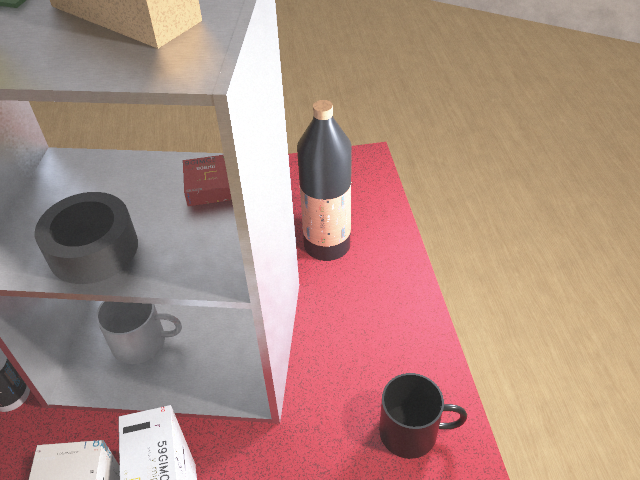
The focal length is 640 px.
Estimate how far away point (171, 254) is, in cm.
79.4
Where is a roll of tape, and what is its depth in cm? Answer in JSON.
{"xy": [81, 220], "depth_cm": 81.1}
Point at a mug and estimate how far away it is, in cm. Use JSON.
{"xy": [136, 340], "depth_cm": 97.9}
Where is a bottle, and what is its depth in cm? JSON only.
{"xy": [325, 185], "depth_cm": 103.3}
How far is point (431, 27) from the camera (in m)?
3.101
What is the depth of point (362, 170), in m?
1.337
